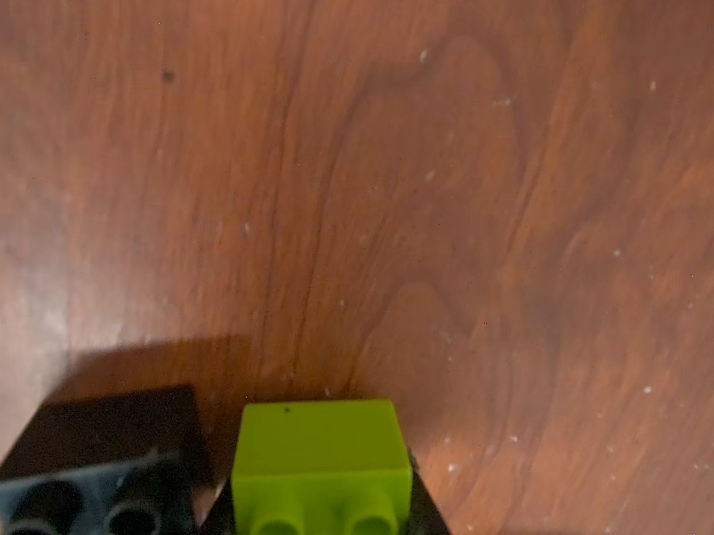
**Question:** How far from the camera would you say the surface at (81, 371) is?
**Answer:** Roughly 81 mm.

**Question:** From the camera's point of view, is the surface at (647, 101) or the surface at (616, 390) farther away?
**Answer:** The surface at (616, 390).

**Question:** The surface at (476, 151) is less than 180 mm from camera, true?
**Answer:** Yes.

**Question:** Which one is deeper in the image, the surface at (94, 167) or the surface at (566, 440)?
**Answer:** The surface at (566, 440).

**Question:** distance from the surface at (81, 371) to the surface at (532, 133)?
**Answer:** Roughly 100 mm.

